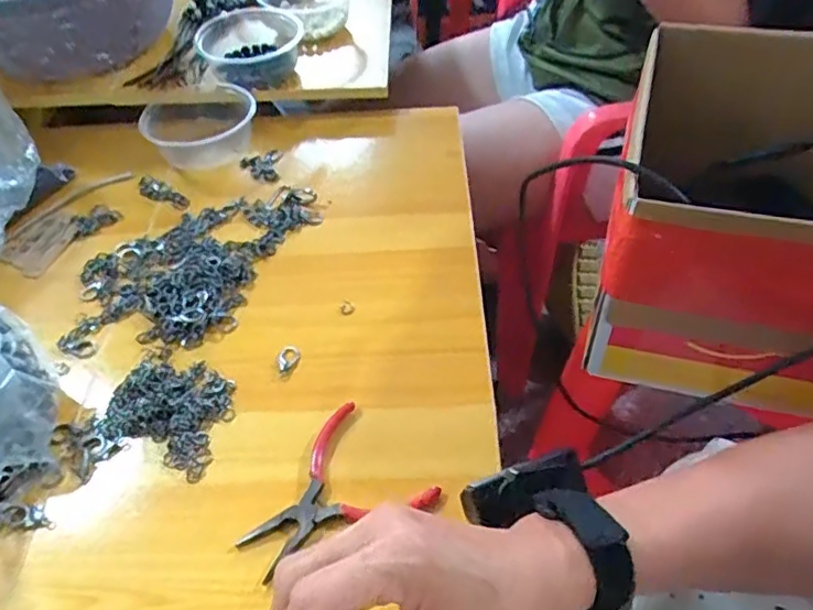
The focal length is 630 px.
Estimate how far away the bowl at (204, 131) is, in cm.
63.9
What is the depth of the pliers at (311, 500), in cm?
38.8
